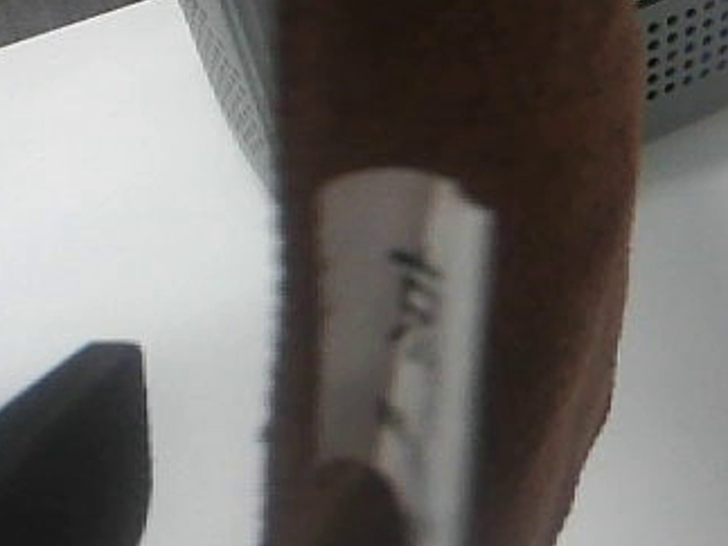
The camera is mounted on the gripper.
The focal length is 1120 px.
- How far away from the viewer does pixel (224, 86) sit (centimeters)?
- 49.4 centimeters
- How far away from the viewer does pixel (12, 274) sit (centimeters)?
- 51.9 centimeters
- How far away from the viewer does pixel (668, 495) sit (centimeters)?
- 40.0 centimeters
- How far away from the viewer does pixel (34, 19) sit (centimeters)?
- 189.3 centimeters
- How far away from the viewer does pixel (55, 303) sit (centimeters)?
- 50.4 centimeters
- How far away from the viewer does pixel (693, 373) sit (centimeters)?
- 42.6 centimeters
